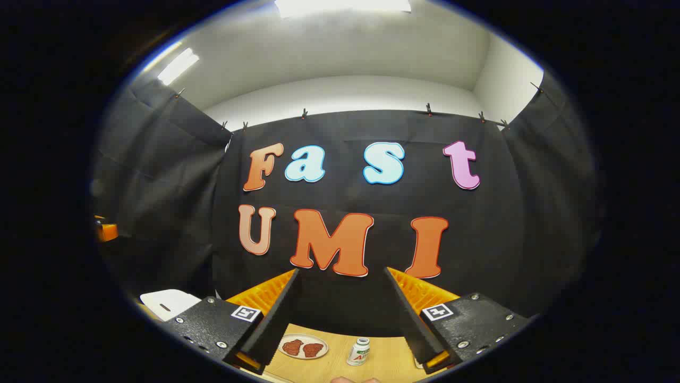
In camera coordinates, the point at (x=424, y=96) has a depth of 1128 millimetres.
In this image, the depth of the point at (x=409, y=138) is roughly 802 millimetres.
The point at (x=315, y=188) sits 835 millimetres from the camera.
The scene depth at the point at (x=294, y=228) is 795 millimetres.
